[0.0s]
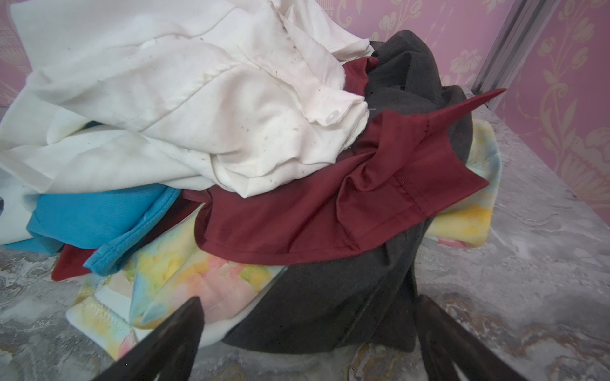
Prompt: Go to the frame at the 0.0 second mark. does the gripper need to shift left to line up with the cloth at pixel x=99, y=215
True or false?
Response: True

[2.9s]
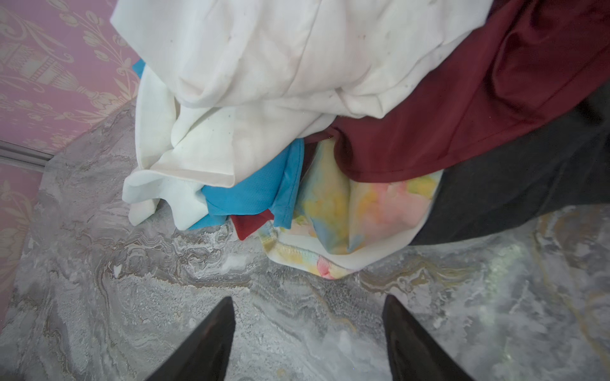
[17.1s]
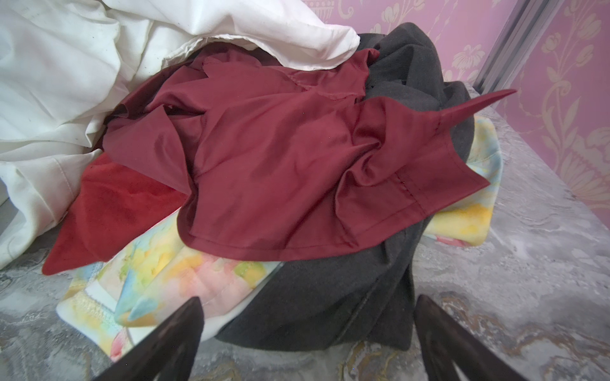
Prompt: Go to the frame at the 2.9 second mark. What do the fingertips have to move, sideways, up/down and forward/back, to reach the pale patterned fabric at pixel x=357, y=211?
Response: 35 mm right; 10 mm up; 57 mm forward

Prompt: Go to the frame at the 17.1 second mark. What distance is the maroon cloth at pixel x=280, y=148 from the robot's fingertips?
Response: 112 mm

